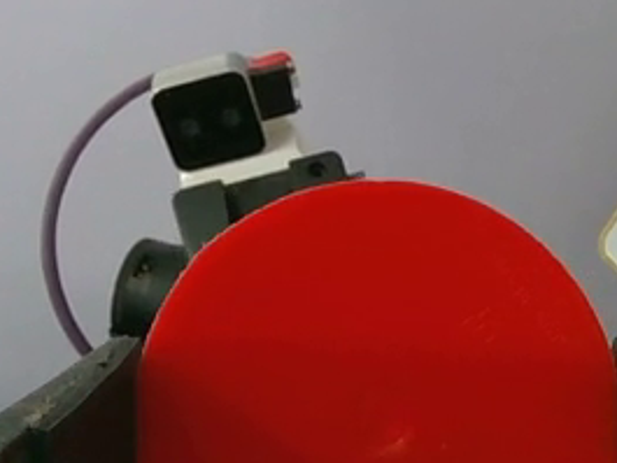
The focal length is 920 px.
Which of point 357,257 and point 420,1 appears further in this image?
point 420,1

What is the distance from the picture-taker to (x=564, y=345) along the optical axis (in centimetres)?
13.7

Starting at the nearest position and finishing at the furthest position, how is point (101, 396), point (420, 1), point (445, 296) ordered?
point (101, 396)
point (445, 296)
point (420, 1)

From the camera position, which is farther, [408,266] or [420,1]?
[420,1]

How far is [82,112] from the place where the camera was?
84.6 cm

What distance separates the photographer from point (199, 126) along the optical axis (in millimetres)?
400

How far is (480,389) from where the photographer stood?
0.454 feet

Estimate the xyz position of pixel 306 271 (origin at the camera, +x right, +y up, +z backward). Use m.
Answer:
(0.000, -0.006, -0.142)

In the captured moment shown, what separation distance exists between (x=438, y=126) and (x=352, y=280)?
2.383 feet

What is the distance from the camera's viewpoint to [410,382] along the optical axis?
0.140 metres

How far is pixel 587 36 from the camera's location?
2.710 feet

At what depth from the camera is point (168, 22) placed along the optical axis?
2.695ft

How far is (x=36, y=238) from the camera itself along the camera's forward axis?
88.4 cm

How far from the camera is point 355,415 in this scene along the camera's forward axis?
5.53 inches

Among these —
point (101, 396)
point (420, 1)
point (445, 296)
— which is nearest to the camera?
point (101, 396)

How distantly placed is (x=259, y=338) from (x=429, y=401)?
2.8 cm

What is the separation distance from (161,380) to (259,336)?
0.016 m

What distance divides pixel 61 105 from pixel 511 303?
75.9cm

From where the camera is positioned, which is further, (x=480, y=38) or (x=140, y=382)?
(x=480, y=38)

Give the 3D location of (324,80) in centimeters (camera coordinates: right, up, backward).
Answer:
(1.6, 13.7, -83.9)

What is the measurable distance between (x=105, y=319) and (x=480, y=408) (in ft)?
2.513

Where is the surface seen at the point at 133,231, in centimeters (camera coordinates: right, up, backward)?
(-15.4, 0.0, -85.1)
